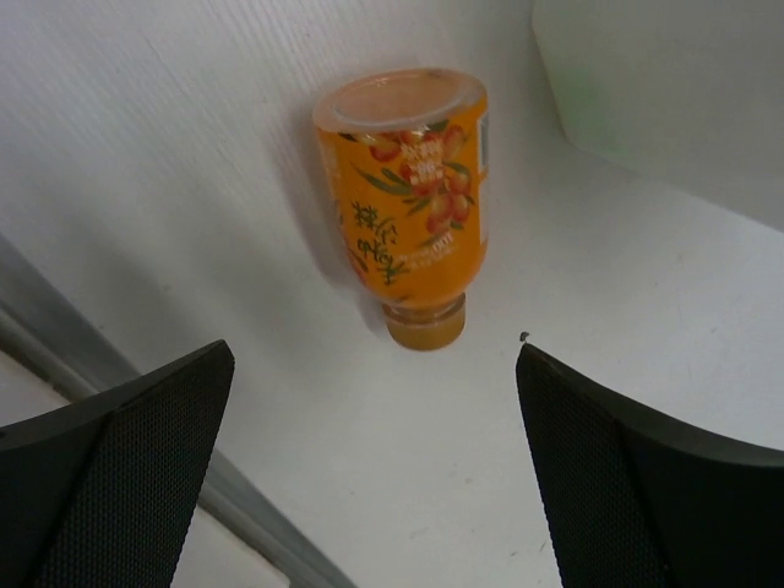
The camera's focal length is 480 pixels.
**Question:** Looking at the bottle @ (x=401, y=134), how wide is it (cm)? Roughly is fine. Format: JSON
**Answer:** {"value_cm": 5}

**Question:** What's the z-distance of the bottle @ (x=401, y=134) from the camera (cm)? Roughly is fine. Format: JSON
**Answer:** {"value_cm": 15}

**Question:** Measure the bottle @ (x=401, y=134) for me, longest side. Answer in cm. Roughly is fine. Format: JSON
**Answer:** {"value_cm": 12}

